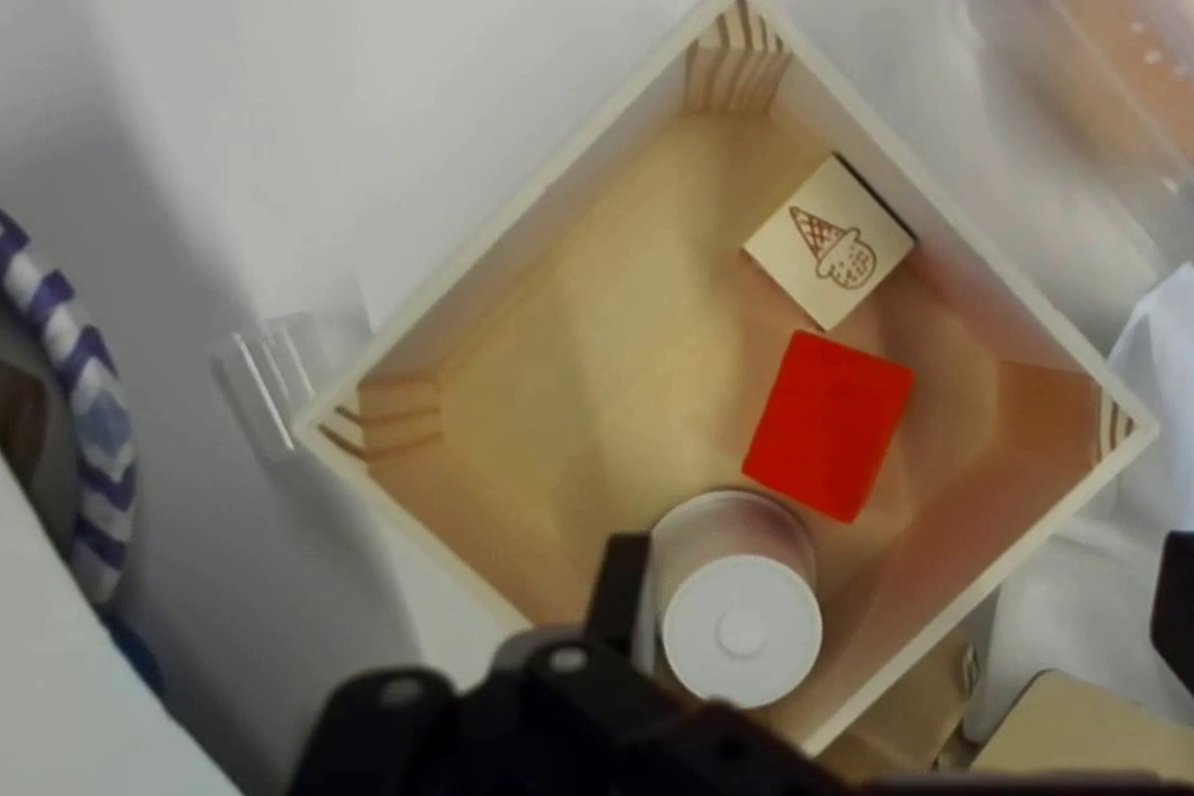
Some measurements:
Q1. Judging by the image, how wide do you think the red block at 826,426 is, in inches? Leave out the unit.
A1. 1.3

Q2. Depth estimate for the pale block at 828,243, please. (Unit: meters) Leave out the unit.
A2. 0.225

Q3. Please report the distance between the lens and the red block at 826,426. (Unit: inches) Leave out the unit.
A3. 9.1

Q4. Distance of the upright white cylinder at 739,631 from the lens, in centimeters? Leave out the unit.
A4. 21.9

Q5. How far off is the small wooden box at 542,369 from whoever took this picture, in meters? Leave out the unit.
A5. 0.257

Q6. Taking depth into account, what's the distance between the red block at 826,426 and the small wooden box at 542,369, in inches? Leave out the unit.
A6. 3.2

